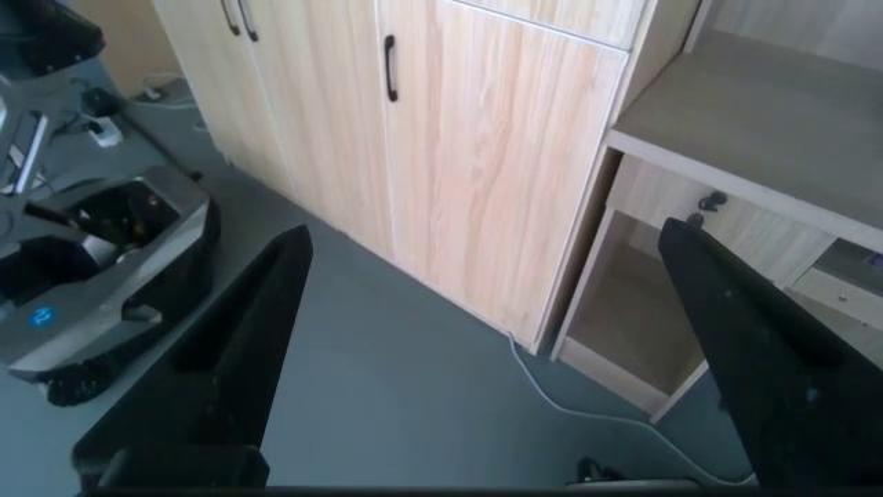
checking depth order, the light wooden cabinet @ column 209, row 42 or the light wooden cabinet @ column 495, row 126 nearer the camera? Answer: the light wooden cabinet @ column 495, row 126
